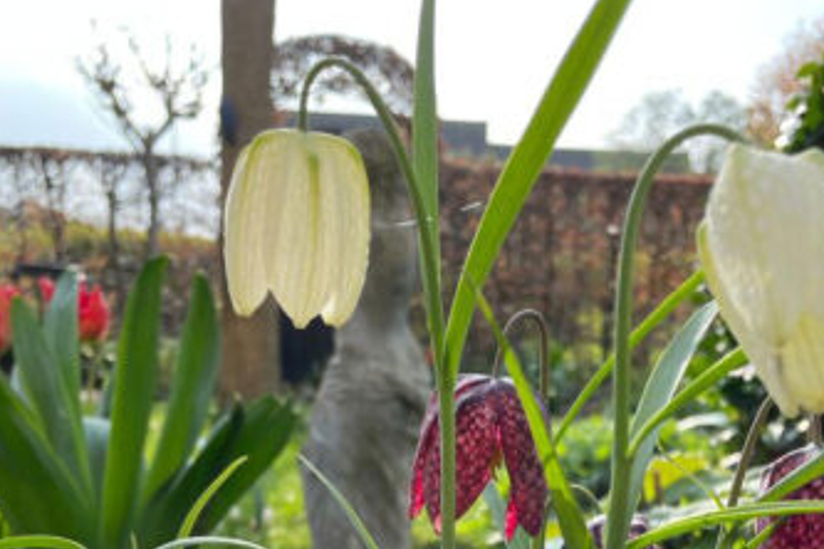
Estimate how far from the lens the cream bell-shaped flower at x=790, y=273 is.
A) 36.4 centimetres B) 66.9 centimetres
A)
